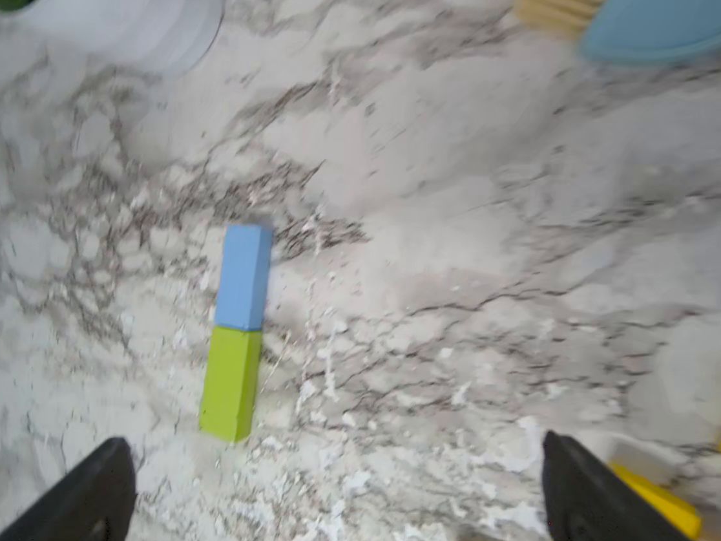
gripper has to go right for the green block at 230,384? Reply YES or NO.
NO
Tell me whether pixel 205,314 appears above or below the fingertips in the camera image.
above
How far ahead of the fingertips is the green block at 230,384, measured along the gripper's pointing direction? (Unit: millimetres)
131mm
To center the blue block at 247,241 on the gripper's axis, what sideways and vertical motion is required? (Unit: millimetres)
left: 52mm, down: 48mm
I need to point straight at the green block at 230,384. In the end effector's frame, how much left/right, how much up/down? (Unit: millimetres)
left: 60mm, down: 114mm
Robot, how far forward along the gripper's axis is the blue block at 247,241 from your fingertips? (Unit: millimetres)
179mm
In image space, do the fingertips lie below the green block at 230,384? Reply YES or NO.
YES
